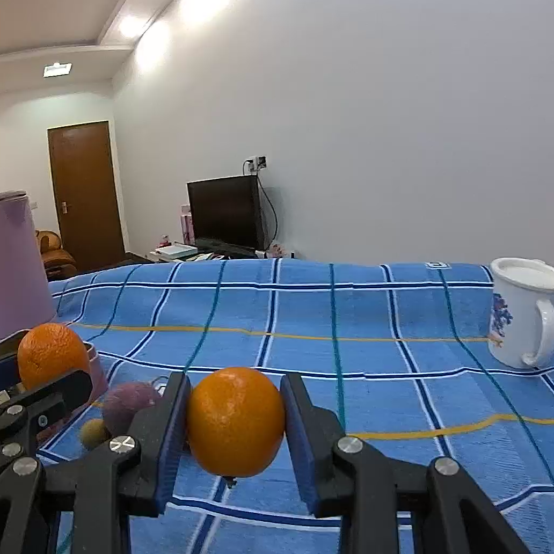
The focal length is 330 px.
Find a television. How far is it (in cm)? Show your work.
Pixel: (224, 206)
Edges: (221, 178), (230, 245)
Apparent span = √((230 − 221)² + (245 − 178)²) = 68 px
True span ≈ 44.7 cm
Depth = focal length × true span / apparent span = 330 × 44.7 / 68 = 216.9 cm
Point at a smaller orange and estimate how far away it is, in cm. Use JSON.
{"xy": [51, 349], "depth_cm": 14.6}
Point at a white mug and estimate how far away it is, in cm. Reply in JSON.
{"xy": [513, 306], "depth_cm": 23.8}
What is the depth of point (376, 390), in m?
0.266
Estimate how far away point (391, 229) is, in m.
1.332
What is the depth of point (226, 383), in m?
0.107
